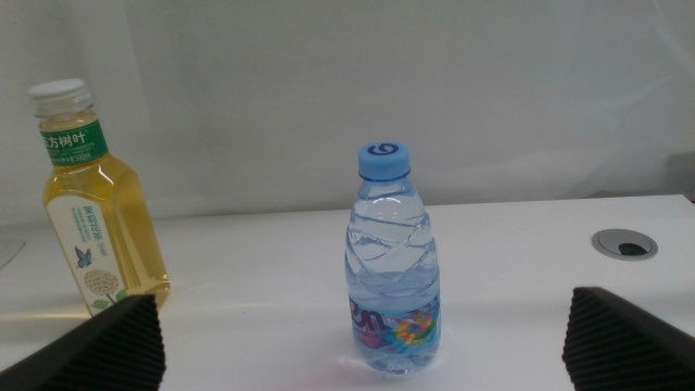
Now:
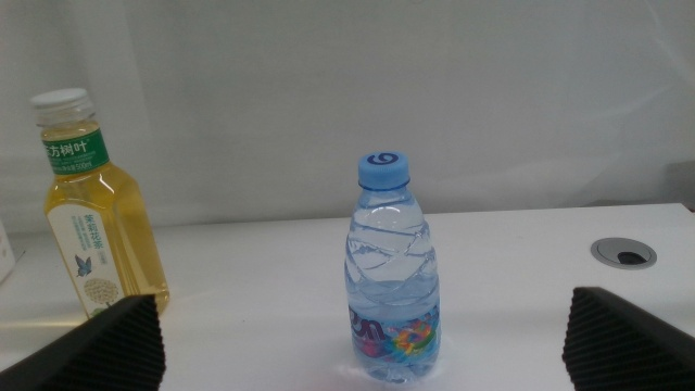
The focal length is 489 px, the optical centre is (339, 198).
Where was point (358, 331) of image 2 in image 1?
[359, 322]
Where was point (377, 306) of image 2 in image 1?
[377, 297]
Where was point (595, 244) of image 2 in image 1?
[596, 236]
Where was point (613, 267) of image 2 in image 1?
[614, 259]
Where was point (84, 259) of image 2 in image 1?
[83, 250]
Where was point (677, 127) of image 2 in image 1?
[679, 118]
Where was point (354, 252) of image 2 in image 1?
[354, 243]
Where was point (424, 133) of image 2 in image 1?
[424, 124]
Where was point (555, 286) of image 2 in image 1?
[556, 277]
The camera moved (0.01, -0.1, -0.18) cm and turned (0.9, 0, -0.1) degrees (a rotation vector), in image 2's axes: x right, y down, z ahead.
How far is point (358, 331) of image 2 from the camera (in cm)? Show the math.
In image 1: (359, 322)
Lens distortion: small
With the camera's turn undone = (359, 322) rotated by (-0.9, 0, 0.1) degrees = (359, 330)
Parallax in x = 359 - 358 = 1 px, too small to triangulate
Depth ~ 33.7 cm
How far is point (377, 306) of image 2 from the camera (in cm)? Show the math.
In image 1: (377, 297)
Lens distortion: small
With the camera's turn undone = (377, 297) rotated by (-0.9, 0, 0.1) degrees = (377, 305)
Parallax in y = 305 - 306 = -1 px, too small to triangulate
Depth ~ 31.9 cm
